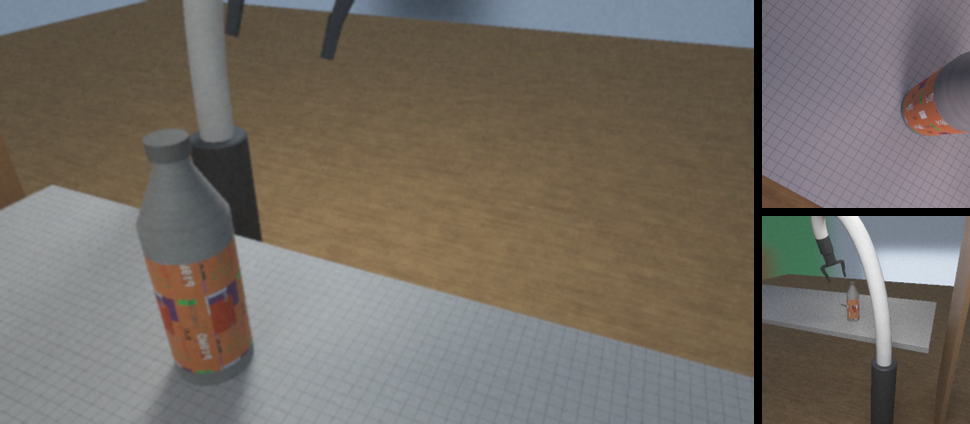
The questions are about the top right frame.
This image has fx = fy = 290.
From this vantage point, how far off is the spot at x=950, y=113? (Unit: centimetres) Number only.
21.9
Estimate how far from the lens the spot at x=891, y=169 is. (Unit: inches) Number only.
13.9
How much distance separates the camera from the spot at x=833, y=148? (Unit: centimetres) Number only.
34.9
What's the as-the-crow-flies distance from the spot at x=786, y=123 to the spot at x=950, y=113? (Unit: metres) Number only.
0.203
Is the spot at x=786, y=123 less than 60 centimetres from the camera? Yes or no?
yes
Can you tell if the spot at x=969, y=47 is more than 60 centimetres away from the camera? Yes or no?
no
